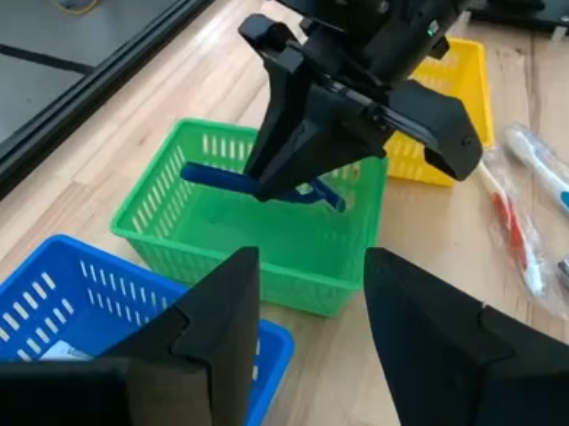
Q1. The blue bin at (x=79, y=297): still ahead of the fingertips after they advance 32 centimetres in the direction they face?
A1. No

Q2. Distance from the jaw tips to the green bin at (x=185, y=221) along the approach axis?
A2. About 22.1 centimetres

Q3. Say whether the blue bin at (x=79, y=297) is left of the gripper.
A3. Yes

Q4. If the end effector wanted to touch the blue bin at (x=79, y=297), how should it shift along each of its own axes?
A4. 12.7 centimetres to the left, 10.3 centimetres down and 14.8 centimetres forward

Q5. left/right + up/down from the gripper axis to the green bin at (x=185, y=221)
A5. 7.4 centimetres to the left and 8.4 centimetres down

